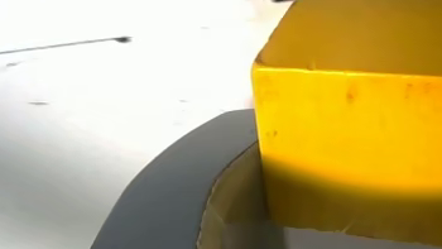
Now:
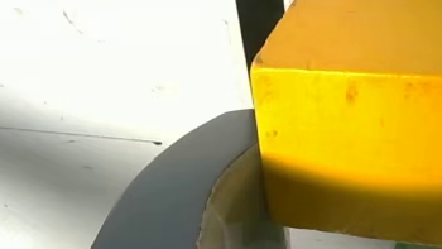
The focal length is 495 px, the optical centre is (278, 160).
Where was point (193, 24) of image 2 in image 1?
out of view
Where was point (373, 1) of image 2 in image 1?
moved
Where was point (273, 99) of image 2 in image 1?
moved
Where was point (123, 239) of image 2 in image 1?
on the gripper
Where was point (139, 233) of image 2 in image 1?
on the gripper
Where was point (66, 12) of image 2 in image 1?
out of view
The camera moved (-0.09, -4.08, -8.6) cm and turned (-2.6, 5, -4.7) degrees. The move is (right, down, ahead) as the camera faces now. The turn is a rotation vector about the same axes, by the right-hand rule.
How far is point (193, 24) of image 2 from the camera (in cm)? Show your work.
Same point in image 1: out of view, so can't triangulate
Estimated depth ≈ 18.8 cm
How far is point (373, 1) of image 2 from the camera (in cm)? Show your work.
Same point in image 1: it moved, so can't triangulate
Estimated depth ≈ 11.3 cm
